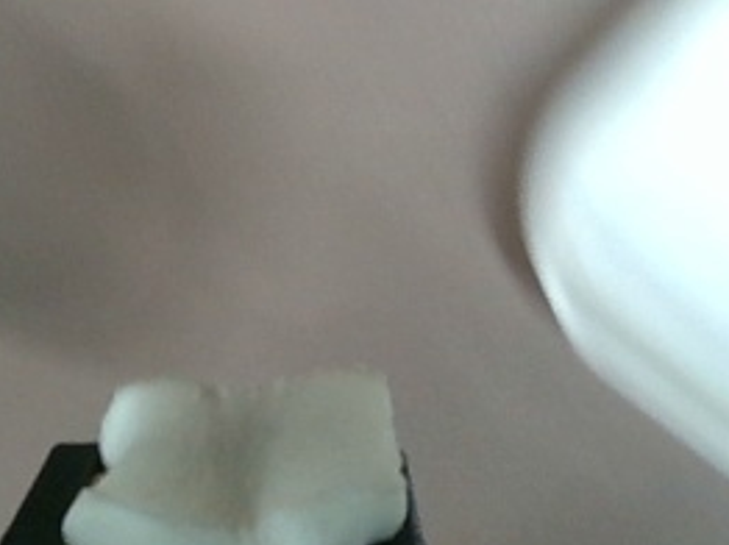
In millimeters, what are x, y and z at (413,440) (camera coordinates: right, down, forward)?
(10, 34, 227)

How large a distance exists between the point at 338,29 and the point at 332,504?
0.302ft

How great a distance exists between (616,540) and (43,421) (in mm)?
124

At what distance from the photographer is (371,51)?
19.2 centimetres

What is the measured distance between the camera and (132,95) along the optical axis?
0.191 m

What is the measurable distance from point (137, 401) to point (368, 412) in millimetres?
31

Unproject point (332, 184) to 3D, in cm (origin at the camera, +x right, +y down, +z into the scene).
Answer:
(-0.6, -1.7, 20.3)

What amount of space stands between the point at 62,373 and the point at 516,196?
95mm

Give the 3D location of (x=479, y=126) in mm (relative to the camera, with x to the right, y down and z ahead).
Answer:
(21, -27, 201)

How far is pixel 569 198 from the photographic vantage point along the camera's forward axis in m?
0.203

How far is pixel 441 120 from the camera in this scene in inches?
7.85

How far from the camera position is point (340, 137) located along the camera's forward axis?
0.199 metres

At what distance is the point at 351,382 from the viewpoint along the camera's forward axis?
0.496ft

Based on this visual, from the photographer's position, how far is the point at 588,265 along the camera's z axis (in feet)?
0.686

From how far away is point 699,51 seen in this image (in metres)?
0.195

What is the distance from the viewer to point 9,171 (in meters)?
0.195

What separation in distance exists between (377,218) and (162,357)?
0.166 ft

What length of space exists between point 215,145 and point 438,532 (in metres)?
0.097
